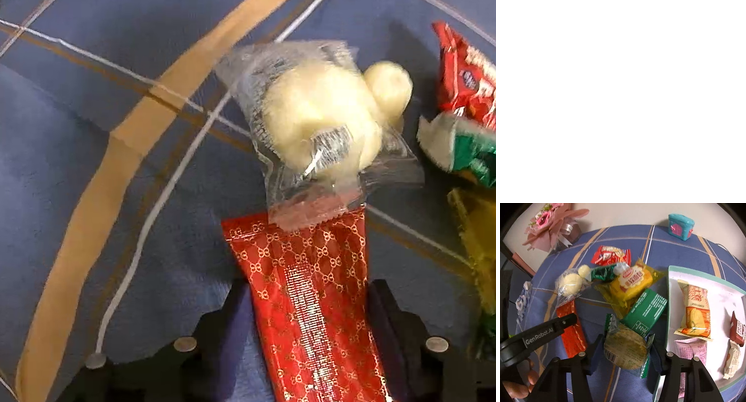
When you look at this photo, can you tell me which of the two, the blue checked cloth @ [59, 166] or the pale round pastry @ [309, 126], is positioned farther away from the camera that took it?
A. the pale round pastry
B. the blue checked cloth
B
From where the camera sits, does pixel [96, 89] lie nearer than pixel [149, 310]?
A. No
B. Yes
A
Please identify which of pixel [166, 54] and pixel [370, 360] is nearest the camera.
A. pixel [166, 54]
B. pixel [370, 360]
B
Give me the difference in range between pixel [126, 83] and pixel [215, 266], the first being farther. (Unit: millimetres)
24 millimetres
